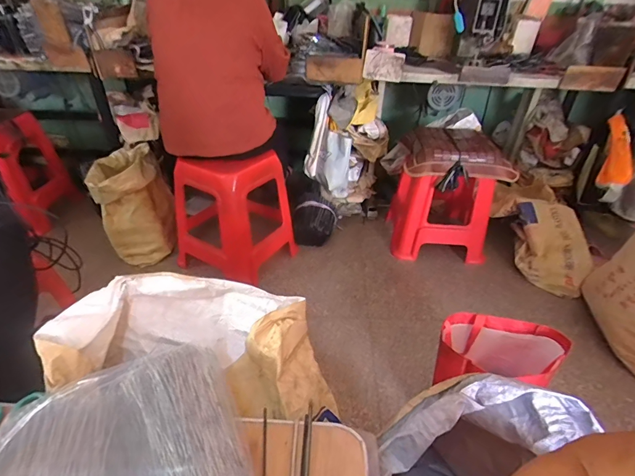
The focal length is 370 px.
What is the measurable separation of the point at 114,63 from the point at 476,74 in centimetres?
148.0

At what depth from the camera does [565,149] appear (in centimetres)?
201.7

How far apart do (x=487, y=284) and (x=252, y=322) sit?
1313mm

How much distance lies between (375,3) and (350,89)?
0.586 metres

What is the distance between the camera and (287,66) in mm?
1453

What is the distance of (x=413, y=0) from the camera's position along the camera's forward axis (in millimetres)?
1801

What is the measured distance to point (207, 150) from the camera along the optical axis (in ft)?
4.406

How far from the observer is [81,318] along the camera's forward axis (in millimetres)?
476

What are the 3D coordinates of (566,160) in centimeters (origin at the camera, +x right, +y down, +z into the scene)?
(138.9, -43.2, 207.6)

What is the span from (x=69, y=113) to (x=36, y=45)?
699mm

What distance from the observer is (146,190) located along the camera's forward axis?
5.050ft

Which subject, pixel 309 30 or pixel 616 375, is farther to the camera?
pixel 309 30

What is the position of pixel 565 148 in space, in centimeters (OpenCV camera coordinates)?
(134.3, -48.6, 201.2)

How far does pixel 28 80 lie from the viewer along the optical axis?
1.853m

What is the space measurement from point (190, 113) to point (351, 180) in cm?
89.9

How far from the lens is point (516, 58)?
1.858 m

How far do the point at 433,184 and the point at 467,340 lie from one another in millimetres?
728

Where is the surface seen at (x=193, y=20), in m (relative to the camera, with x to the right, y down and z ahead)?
(-0.386, -0.679, 1.162)

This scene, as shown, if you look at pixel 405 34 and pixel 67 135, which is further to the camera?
pixel 67 135

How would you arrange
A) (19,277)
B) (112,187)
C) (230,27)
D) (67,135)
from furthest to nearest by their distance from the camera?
1. (67,135)
2. (112,187)
3. (230,27)
4. (19,277)

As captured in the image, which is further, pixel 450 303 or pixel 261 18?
pixel 450 303

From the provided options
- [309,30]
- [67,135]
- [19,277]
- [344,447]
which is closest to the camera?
[344,447]

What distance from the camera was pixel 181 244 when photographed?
1.545m
